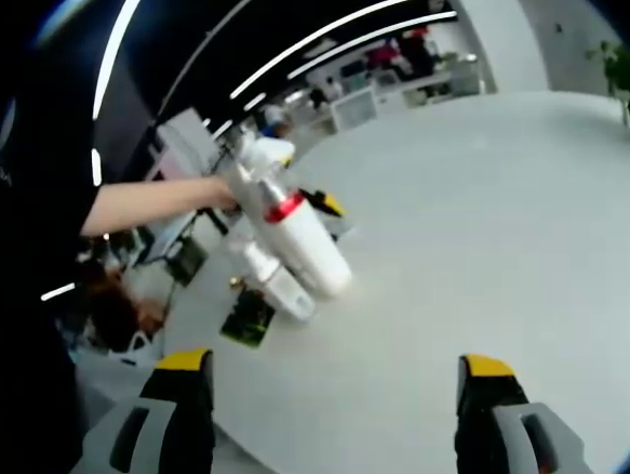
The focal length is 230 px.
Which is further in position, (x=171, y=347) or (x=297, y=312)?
(x=171, y=347)

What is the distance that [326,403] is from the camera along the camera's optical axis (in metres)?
0.165

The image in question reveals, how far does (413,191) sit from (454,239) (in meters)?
0.143

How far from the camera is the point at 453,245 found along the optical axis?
224 mm

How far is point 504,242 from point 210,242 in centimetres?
189.4

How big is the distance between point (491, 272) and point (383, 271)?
12.4 cm

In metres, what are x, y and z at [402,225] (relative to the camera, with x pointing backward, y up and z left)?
(-0.298, 0.016, -0.119)

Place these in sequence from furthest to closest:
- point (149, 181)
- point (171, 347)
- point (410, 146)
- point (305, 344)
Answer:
point (149, 181), point (410, 146), point (171, 347), point (305, 344)

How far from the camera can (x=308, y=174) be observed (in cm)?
74.1

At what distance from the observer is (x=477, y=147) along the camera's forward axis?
0.349 meters

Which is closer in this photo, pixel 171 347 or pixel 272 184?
pixel 272 184

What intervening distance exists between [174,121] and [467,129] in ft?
15.418

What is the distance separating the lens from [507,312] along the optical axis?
13.5cm

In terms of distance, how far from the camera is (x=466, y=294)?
0.570 feet

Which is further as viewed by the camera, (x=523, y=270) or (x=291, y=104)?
(x=291, y=104)

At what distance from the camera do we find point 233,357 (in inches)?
10.65

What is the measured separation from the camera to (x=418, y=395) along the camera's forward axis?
0.432 ft

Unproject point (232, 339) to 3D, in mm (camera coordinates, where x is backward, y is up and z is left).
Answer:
(-301, -149, 124)

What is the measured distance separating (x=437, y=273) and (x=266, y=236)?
0.631 feet

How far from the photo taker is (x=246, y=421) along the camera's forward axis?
18.1cm

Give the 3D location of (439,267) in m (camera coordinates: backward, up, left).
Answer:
(-0.214, -0.031, -0.130)

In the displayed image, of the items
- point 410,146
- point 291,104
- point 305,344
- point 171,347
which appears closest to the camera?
point 305,344

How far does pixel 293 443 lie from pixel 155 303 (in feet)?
5.609
